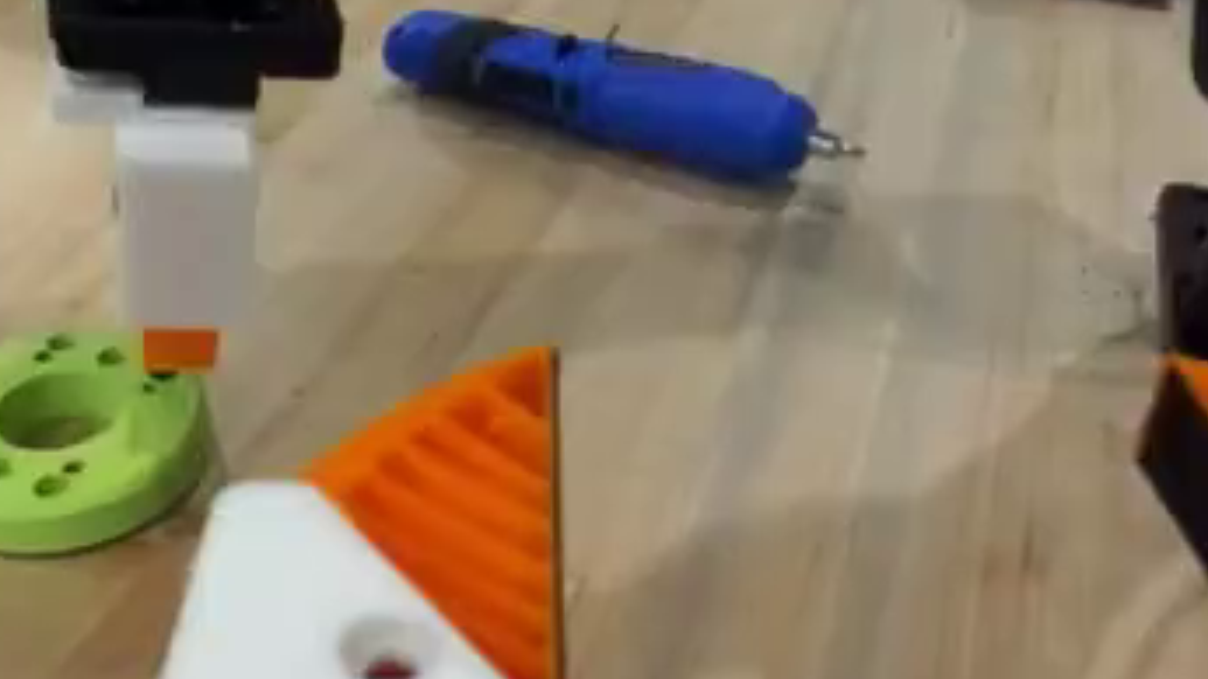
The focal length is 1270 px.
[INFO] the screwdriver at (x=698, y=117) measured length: 0.228 m.
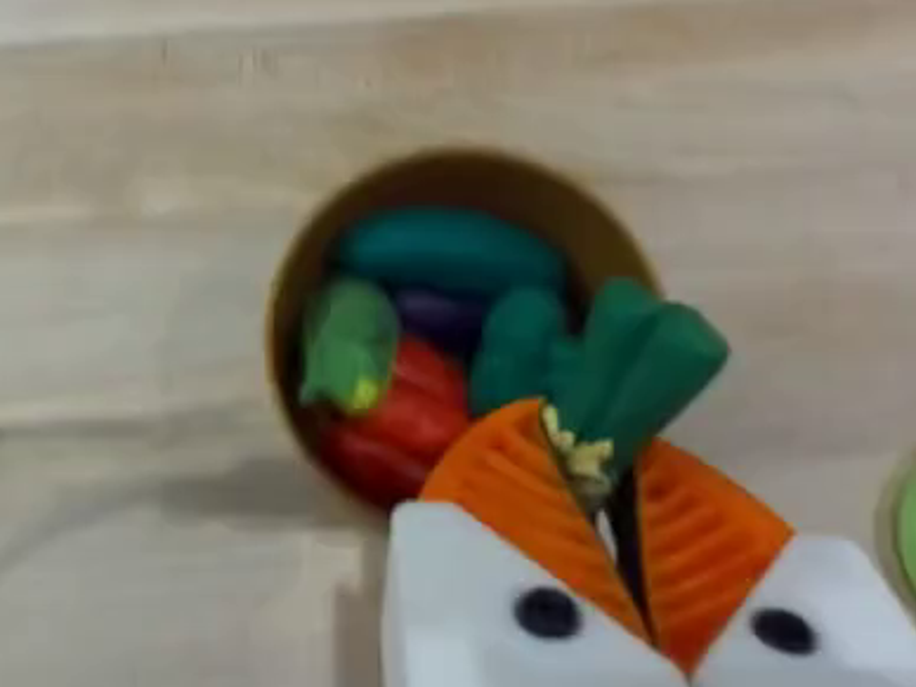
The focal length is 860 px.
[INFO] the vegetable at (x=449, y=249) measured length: 0.085 m.
